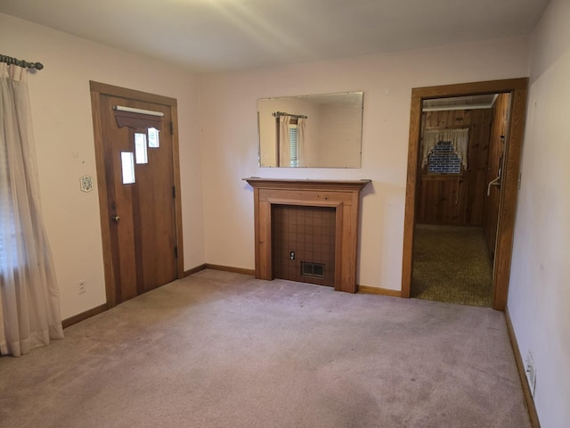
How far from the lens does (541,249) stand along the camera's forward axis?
6.71 feet

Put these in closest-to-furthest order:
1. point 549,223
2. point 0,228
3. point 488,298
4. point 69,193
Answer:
point 549,223, point 0,228, point 69,193, point 488,298

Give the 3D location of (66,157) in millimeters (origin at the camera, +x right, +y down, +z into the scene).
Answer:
(-1765, -457, 2881)

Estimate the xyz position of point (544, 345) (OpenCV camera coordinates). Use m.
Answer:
(1.31, 0.66, 1.80)

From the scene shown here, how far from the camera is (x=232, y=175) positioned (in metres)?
4.28

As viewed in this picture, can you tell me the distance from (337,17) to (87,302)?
3.09 meters

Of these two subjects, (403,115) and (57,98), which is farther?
(403,115)

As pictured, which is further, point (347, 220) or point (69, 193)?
point (347, 220)

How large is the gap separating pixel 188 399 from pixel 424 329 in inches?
74.9

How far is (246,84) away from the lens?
404cm

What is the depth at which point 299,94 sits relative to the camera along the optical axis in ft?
12.5

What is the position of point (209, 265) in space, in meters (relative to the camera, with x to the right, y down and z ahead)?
(-0.97, 0.66, 4.59)

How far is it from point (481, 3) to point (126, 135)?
303cm

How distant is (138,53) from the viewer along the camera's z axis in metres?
3.40

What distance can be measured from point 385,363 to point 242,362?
973mm

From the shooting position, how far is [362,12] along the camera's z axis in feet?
7.98

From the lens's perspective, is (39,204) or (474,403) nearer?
(474,403)

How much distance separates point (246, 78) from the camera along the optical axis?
4027 mm

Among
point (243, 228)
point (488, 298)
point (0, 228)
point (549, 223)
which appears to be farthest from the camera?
point (243, 228)

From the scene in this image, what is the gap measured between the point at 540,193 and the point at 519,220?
78 cm

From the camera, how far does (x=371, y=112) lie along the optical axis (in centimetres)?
353

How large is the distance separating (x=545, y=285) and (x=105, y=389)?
257cm

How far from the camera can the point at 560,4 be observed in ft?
6.56
